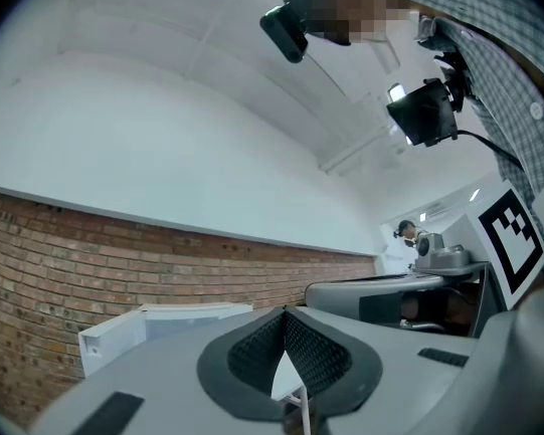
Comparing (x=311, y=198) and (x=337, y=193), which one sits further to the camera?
(x=337, y=193)

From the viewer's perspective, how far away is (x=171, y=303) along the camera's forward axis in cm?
69.6

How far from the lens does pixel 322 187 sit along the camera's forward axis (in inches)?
86.59

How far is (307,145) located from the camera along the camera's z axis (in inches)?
96.06

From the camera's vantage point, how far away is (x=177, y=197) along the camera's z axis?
0.859 m

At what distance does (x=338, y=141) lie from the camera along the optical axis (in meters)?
2.381

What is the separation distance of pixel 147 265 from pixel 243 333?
3.210ft

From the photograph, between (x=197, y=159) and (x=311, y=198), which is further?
(x=311, y=198)

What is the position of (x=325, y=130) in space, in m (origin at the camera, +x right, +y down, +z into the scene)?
(0.837, -1.414, 2.199)

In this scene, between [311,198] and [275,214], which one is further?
[311,198]

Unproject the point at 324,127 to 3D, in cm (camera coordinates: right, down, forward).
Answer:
(80.8, -143.9, 215.5)

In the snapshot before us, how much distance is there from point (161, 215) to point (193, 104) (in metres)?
1.269

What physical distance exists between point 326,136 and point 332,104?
534 millimetres

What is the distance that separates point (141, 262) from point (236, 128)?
1529 mm

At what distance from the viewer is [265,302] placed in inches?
41.54

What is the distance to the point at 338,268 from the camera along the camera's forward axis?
1.892 metres

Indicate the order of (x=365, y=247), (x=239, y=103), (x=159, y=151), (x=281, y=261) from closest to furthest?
1. (x=159, y=151)
2. (x=281, y=261)
3. (x=239, y=103)
4. (x=365, y=247)

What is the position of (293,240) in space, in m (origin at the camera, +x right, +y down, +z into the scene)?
(0.189, 0.206, 1.334)

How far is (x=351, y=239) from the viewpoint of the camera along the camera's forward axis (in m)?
2.150

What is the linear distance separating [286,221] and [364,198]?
3.194m

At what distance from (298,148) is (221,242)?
1.900 metres

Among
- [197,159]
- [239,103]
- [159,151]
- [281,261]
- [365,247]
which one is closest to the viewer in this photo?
[159,151]

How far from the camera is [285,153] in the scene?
6.344 ft
